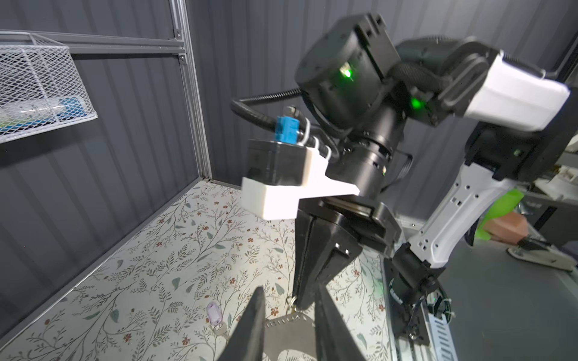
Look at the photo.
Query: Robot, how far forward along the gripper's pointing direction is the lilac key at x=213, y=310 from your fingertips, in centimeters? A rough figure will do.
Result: I'd say 22 cm.
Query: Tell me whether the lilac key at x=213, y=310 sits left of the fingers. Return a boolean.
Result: true
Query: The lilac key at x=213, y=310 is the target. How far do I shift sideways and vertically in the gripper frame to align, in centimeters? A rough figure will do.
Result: Shift 17 cm left and 35 cm down.
